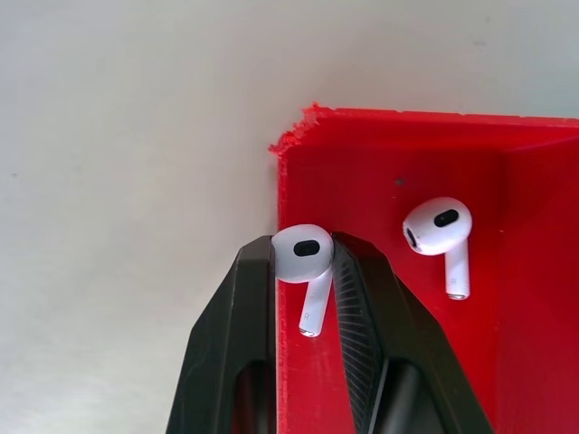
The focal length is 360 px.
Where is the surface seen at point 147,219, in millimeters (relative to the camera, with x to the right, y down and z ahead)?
(-42, 1, 110)

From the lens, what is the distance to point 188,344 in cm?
6.4

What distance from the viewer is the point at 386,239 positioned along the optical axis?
114mm

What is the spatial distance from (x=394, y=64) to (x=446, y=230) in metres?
0.054

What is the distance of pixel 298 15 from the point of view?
107 mm

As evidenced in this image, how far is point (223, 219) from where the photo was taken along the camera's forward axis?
4.34 inches

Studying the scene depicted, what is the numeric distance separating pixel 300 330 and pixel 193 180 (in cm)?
5.6

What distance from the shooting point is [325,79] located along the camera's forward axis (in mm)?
108

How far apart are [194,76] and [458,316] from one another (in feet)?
0.383

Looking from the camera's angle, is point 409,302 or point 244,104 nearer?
point 409,302

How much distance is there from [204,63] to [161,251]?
59 millimetres

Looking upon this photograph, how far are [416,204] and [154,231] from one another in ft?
0.274

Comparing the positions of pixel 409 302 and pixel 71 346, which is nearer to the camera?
pixel 409 302

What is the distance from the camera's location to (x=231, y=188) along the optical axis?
0.109 m

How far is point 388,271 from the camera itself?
0.242 feet

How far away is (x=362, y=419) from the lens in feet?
0.224

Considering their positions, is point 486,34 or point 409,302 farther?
point 486,34

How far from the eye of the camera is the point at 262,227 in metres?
0.111

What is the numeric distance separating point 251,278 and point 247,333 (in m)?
0.012

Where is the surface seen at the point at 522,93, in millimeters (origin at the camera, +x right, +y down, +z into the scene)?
(80, -42, 119)

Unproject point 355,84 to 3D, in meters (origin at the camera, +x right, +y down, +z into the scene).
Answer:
(0.022, -0.041, 0.109)
